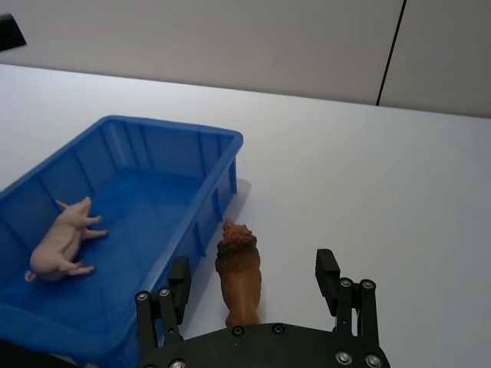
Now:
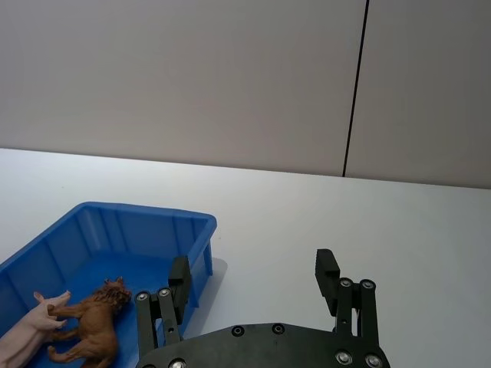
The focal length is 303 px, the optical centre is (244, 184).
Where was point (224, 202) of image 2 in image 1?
[249, 126]
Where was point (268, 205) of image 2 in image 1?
[294, 130]
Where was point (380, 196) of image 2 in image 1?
[416, 127]
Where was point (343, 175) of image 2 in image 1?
[377, 103]
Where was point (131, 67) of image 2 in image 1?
out of view
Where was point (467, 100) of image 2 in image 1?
out of view
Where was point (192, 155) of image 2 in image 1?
[216, 78]
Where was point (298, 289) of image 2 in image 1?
[322, 211]
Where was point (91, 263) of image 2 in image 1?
[118, 177]
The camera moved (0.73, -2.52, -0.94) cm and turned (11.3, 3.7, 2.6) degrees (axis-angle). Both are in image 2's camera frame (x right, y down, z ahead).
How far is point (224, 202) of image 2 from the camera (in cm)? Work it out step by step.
In image 1: (249, 126)
Lens distortion: small
Without the rotation = (249, 126) rotated by (-11.3, -3.7, -2.6) degrees = (228, 187)
Parallax in y = 187 − 202 = -15 px
Pixels from centre = 187 − 184 = 3 px
Depth = (focal length × move down − pixels from centre × move ahead) ÷ parallax = (303 × (-2.52) − 3 × (-0.94)) ÷ (-15) = (-763.56 − (-2.82)) ÷ (-15) = -760.74 ÷ (-15) = 50.7 cm
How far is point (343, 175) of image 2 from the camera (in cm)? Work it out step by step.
In image 1: (377, 103)
Lens distortion: small
Without the rotation = (377, 103) rotated by (-11.3, -3.7, -2.6) degrees = (348, 161)
Parallax in y = 161 − 175 = -14 px
Pixels from centre = 161 − 184 = -23 px
Depth = (focal length × move down − pixels from centre × move ahead) ÷ parallax = (303 × (-2.52) − (-23) × (-0.94)) ÷ (-14) = (-763.56 − 21.62) ÷ (-14) = -785.18 ÷ (-14) = 56.1 cm
